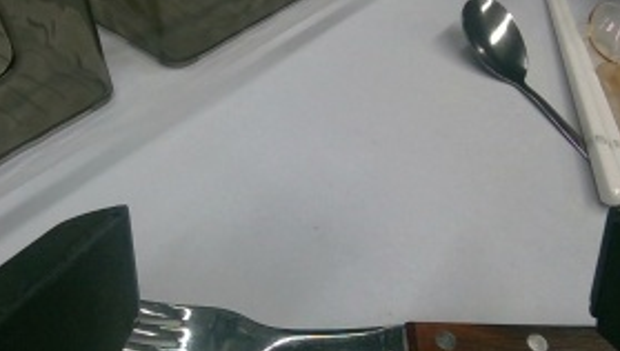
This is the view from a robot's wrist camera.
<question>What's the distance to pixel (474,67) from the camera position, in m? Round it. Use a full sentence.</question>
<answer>The depth of pixel (474,67) is 0.25 m.</answer>
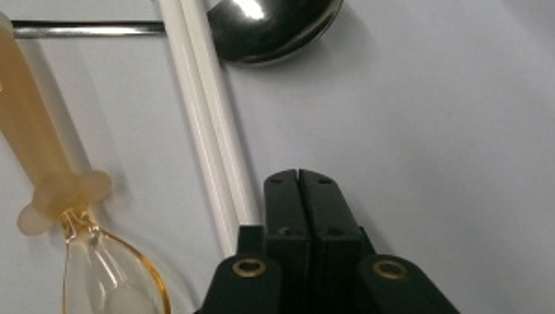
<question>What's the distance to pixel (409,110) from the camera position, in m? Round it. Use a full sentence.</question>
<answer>The depth of pixel (409,110) is 0.13 m.</answer>
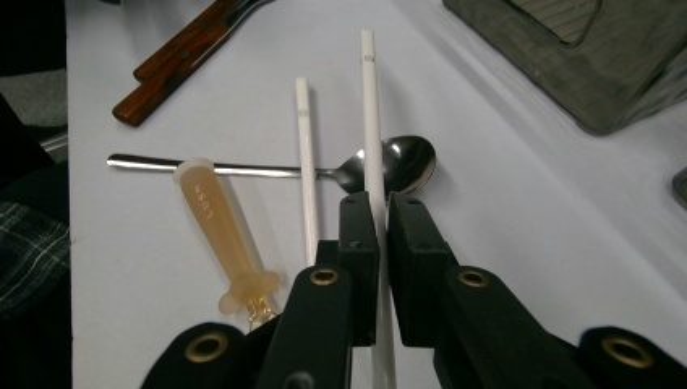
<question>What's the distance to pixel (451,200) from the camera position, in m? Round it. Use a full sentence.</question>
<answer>The depth of pixel (451,200) is 0.17 m.</answer>
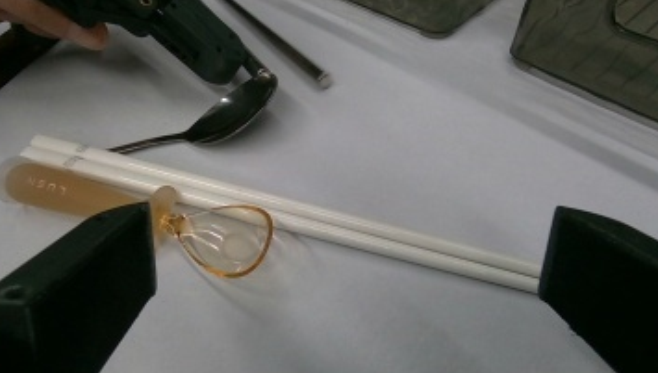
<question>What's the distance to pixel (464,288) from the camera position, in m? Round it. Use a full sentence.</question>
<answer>The depth of pixel (464,288) is 0.13 m.</answer>
